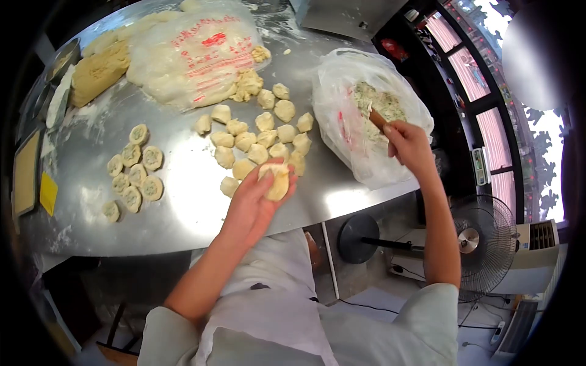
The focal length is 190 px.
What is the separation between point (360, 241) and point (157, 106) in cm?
158.3

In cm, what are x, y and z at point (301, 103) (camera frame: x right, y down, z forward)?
(3.6, -22.5, 53.7)

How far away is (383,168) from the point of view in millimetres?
370

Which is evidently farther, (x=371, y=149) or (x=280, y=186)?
(x=371, y=149)

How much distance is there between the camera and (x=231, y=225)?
0.272 meters

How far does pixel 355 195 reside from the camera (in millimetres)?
513

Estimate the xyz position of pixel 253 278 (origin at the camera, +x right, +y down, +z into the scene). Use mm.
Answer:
(-84, 235, 388)

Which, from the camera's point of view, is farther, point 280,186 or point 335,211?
point 335,211

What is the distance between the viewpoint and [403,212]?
5.215 ft

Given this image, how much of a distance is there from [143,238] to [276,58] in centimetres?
64.7

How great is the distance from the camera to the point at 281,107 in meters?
0.474

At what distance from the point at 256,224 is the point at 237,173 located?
0.169 meters

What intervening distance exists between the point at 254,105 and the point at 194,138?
181mm

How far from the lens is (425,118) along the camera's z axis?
42.8cm

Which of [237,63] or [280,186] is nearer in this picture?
[280,186]

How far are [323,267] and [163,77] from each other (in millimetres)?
1495

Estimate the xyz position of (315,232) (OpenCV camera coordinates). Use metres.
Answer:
(0.190, 0.406, 1.353)

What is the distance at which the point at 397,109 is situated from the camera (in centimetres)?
48.0

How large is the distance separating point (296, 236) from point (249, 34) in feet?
2.041

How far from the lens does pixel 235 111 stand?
453 mm

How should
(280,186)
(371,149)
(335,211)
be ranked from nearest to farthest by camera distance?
(280,186) → (371,149) → (335,211)

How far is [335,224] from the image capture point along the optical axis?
1479 mm

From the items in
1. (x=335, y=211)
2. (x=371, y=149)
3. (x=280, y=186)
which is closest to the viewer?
(x=280, y=186)
